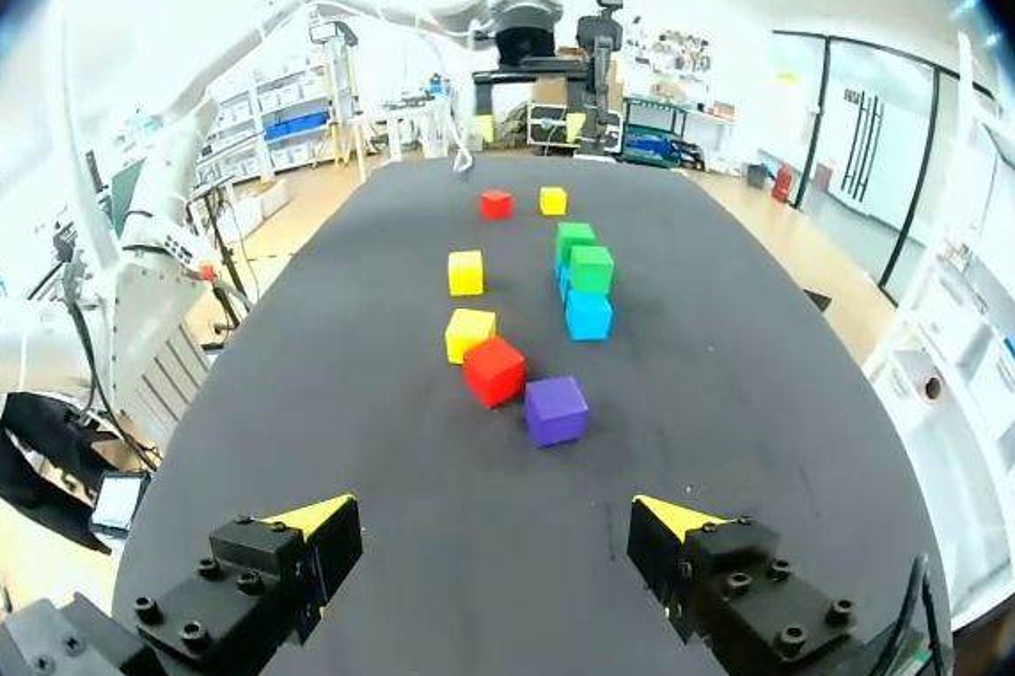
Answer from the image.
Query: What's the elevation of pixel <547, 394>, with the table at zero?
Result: 29 millimetres
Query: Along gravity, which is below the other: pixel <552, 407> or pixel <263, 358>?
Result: Pixel <263, 358>
